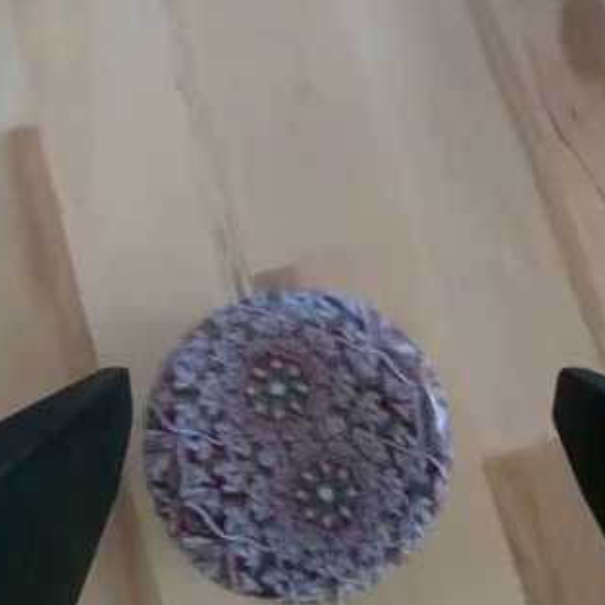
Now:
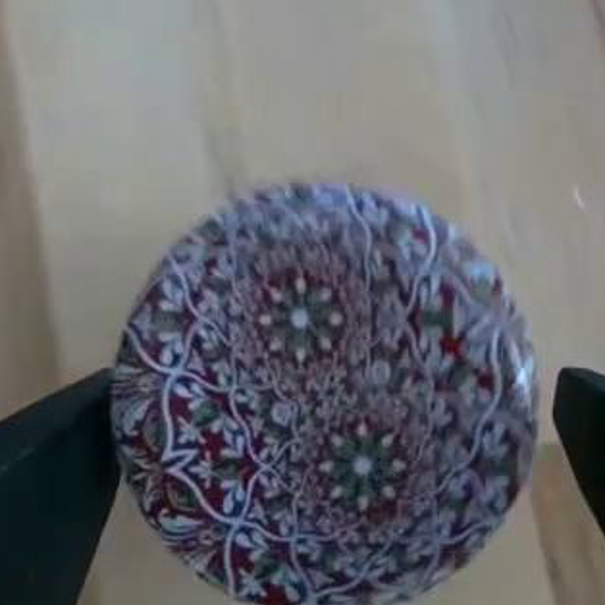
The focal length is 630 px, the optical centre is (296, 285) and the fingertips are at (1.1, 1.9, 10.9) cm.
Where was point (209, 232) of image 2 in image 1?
[208, 328]
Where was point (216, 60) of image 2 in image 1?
[216, 167]
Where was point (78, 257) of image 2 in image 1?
[117, 339]
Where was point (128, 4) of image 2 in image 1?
[141, 131]
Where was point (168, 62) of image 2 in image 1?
[177, 173]
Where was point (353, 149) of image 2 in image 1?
[332, 229]
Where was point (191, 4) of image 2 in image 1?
[191, 125]
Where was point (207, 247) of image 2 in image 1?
[206, 340]
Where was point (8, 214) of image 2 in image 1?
[58, 311]
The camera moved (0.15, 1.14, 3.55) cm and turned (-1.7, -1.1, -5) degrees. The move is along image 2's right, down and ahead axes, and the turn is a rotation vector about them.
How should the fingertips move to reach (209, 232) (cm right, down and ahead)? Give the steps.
In image 1: (208, 328)
Lens distortion: small
Corrected for the turn = (208, 328) rotated by (1.7, 1.1, 5) degrees = (218, 302)
Disparity in y = 302 - 232 = 70 px
Pixels from centre = 302 - 285 = 17 px
Depth = (focal length * move down - pixels from centre * move ahead) / disparity = (630 * 1.14 - 17 * 3.55) / 70 = (718.2 - 60.35) / 70 = 657.85 / 70 = 9.4 cm
Right of the camera = (x - centre x) * depth / focal length = (209 - 296) * 9.4 / 630 = -1.3 cm
Down from the camera = (y - centre y) * depth / focal length = (232 - 285) * 9.4 / 630 = -0.8 cm
From the fingertips = (right, down, depth) - fingertips = (-1.3, -0.8, 9.4) - (1.1, 1.9, 10.9) = (-2.4, -2.7, -1.5) cm
Between the fingers? no
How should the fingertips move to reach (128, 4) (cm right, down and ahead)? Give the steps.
In image 1: (141, 131)
Lens distortion: small
Corrected for the turn = (141, 131) rotated by (1.7, 1.1, 5) degrees = (167, 99)
Disparity in y = 99 - 4 = 95 px
Pixels from centre = 99 - 285 = -186 px
Depth = (focal length * move down - pixels from centre * move ahead) / disparity = (630 * 1.14 - (-186) * 3.55) / 95 = (718.2 - (-660.3)) / 95 = 1378.5 / 95 = 14.5 cm
Right of the camera = (x - centre x) * depth / focal length = (128 - 296) * 14.5 / 630 = -3.9 cm
Down from the camera = (y - centre y) * depth / focal length = (4 - 285) * 14.5 / 630 = -6.5 cm
From the fingertips = (right, down, depth) - fingertips = (-3.9, -6.5, 14.5) - (1.1, 1.9, 10.9) = (-5.0, -8.4, 3.6) cm
Between the fingers? no
